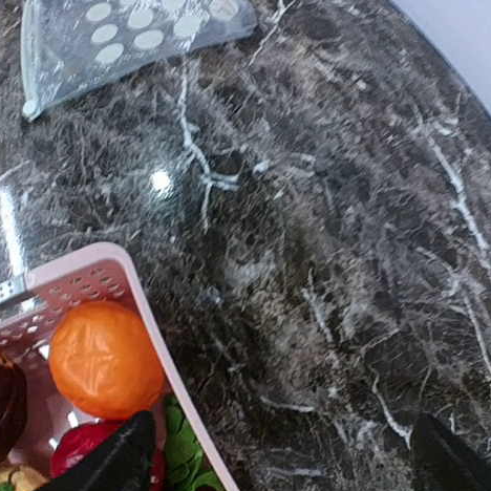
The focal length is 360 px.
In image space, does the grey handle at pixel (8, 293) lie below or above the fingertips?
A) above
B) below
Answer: A
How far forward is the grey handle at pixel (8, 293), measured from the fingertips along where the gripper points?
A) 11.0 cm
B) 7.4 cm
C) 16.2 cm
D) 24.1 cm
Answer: B
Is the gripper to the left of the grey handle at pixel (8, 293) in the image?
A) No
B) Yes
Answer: A
